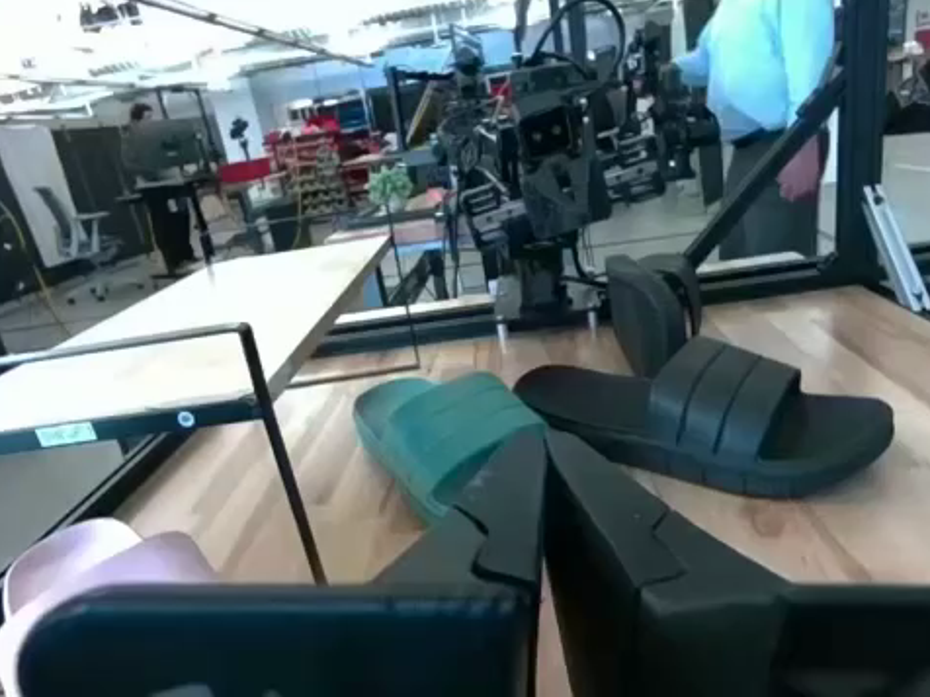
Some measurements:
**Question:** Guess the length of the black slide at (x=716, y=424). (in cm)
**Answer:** My estimate is 26.8 cm.

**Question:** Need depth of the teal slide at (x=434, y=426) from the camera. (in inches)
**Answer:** Estimated at 16.7 in.

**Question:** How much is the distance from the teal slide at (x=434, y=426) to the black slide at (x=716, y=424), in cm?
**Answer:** Roughly 18.2 cm.

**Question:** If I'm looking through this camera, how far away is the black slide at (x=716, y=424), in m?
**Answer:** Approximately 0.403 m.

